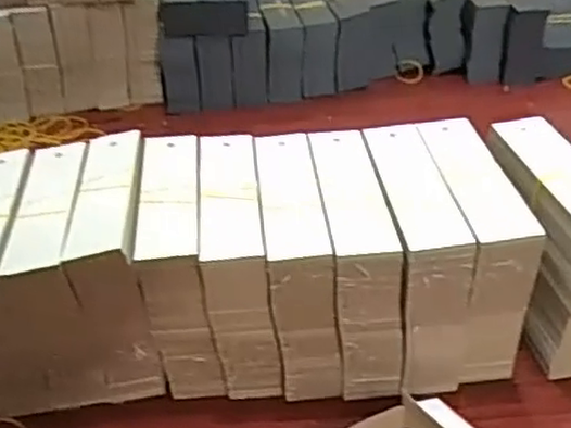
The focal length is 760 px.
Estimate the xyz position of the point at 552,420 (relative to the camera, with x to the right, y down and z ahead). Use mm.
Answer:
(144, 112, 412)

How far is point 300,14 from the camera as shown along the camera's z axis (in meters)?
0.735

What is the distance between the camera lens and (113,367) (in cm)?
42.3

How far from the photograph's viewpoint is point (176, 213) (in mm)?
403

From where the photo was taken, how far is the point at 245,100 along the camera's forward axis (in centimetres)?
75.2

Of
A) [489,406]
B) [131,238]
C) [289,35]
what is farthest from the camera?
[289,35]

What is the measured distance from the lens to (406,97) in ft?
2.446

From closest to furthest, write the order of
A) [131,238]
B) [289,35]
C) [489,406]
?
1. [131,238]
2. [489,406]
3. [289,35]

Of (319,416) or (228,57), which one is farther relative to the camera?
(228,57)

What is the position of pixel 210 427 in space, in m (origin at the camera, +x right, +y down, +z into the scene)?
(-0.042, 0.119, 0.420)

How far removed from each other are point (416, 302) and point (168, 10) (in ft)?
1.397

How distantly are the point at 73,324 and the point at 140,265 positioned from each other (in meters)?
0.055

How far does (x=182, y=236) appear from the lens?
15.22 inches

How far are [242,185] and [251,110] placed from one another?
33.2 centimetres

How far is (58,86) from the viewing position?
0.738m

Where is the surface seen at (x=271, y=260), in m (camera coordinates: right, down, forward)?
(-0.007, 0.023, 0.370)

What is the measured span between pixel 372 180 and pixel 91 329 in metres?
0.174

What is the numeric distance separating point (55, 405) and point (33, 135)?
0.350 m

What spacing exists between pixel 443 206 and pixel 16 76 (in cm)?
48.4

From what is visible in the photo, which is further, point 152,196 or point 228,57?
point 228,57

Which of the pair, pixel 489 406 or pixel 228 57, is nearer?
pixel 489 406

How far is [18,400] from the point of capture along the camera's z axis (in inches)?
16.70

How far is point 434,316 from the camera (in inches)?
15.59
